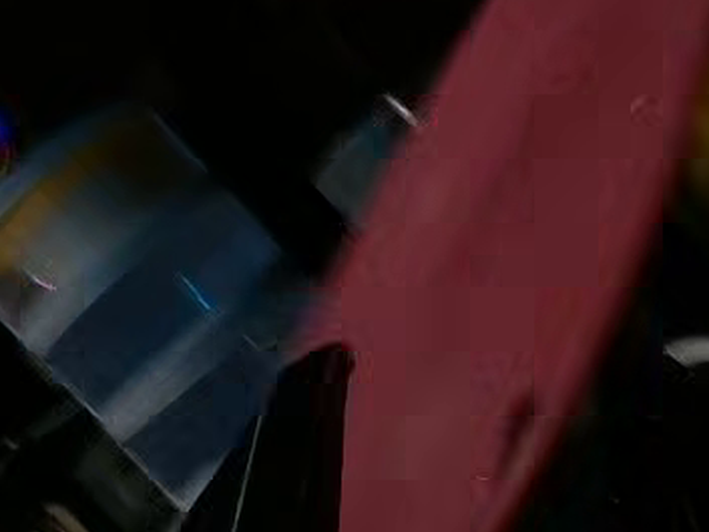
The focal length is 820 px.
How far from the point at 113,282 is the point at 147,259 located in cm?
2.9

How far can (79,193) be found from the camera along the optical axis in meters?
0.608

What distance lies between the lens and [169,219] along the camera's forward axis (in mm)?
622

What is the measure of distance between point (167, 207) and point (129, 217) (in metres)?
0.029

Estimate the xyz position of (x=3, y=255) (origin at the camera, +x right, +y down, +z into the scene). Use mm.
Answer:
(-258, -8, 616)

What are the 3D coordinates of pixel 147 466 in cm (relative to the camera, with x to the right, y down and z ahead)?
(-16.2, 15.7, 65.7)

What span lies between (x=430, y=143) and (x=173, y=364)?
42.6 centimetres

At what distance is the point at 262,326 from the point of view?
0.648 m

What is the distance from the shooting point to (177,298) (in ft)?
2.052

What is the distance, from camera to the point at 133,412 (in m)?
0.641

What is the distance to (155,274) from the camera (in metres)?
0.619

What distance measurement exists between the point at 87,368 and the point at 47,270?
0.080 metres

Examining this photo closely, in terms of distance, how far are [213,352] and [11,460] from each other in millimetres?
313

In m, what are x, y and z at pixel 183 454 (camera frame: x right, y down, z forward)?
(-0.133, 0.147, 0.654)

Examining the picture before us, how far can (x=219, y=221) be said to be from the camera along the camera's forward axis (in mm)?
641

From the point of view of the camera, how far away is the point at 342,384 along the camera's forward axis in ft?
0.336

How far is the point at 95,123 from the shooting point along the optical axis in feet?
2.051

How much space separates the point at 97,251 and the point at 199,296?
81mm
